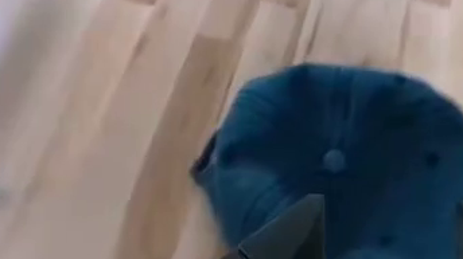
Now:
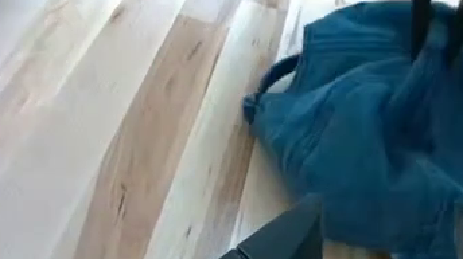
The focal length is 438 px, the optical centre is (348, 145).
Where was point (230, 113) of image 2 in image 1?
hidden
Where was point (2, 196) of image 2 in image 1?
[52, 241]
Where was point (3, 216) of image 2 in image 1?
out of view
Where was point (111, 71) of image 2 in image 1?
[134, 109]
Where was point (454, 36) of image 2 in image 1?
moved
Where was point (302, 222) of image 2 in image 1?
on the gripper
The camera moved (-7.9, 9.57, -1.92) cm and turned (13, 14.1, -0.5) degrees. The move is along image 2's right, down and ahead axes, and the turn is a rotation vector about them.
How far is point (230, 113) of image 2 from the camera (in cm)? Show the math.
Match in image 1: hidden, so can't triangulate
Depth ≈ 32.5 cm
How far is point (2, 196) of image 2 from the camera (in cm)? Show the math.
Match in image 1: (52, 241)
Lens distortion: too large to triangulate
Depth ≈ 23.7 cm
